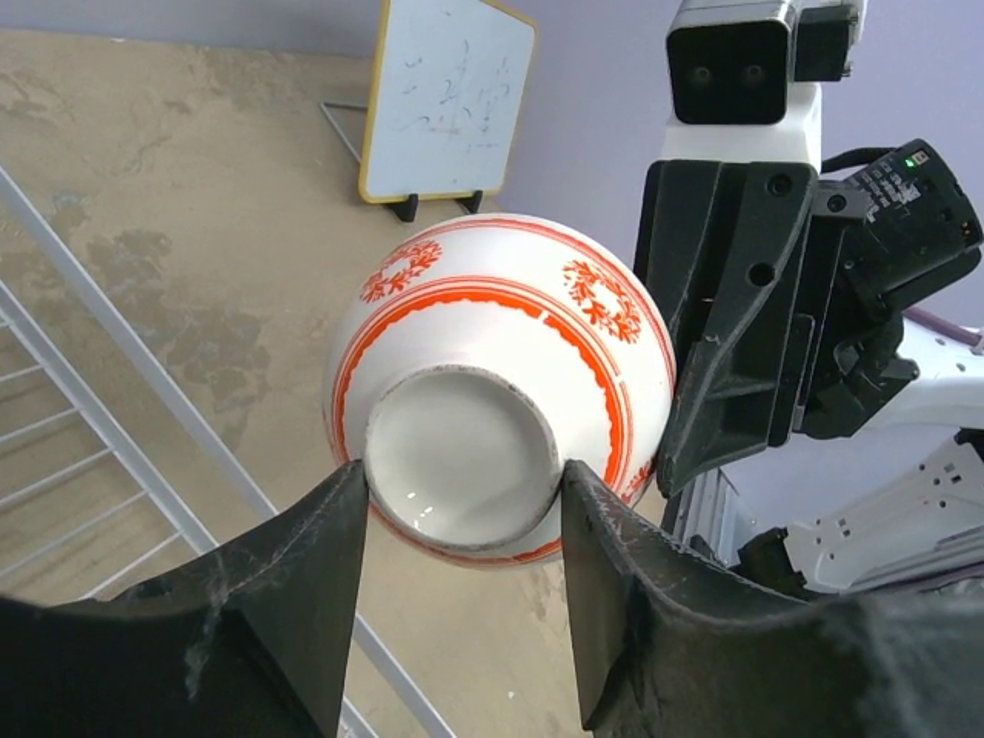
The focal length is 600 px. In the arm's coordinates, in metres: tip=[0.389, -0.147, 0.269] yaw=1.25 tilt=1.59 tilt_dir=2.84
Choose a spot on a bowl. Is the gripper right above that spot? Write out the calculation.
Bowl: pixel (503, 352)
Spot straight below the gripper: (466, 474)
Error right in the image ≈ -0.011 m (measured parallel to the ground, though from here the point appears right of the landing spot)
Error up in the image ≈ 0.016 m
Image right, in the arm's axes = (cos(yaw), sin(yaw)) = (cos(1.25), sin(1.25)) = (0.315, 0.949)
Image up, in the arm's axes = (-sin(yaw), cos(yaw)) = (-0.949, 0.315)
Move = error right * image right + error up * image up = -0.011 * (0.315, 0.949) + 0.016 * (-0.949, 0.315) = (-0.019, -0.005) m
New position = tip + move = (0.389, -0.147) + (-0.019, -0.005) = (0.370, -0.152) m
Length of the move = sqrt((-0.019)^2 + (-0.005)^2) = 0.01965 m
Lined up (within 0.02 m)? 0.01965 < 0.02, so yes
